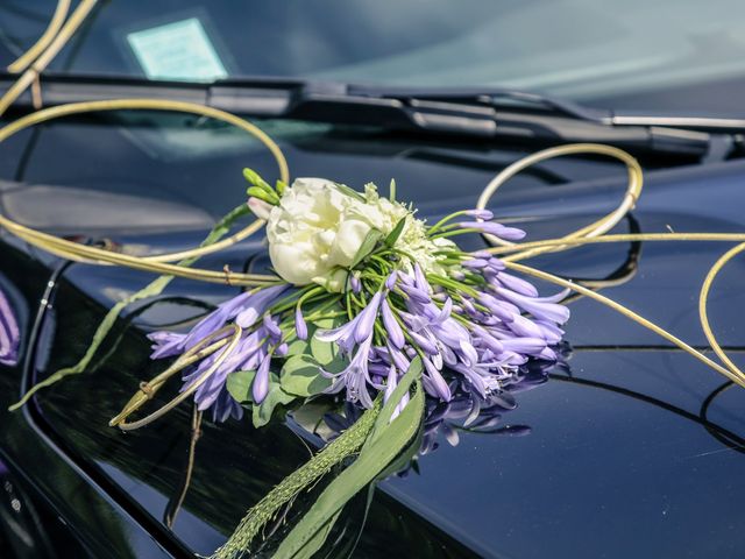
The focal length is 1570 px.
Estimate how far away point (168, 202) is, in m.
1.279
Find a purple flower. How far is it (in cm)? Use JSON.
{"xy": [538, 305], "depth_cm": 98.3}
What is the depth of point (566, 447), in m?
0.895
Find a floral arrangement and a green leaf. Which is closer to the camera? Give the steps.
Floral arrangement: pixel (367, 306), depth: about 93.2 cm
Green leaf: pixel (127, 302), depth: about 108.8 cm
Compare the depths: 93.2 < 108.8
Closer to the camera: floral arrangement
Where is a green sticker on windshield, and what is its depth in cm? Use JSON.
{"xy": [177, 51], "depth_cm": 143.0}
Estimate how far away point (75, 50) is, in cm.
144.6
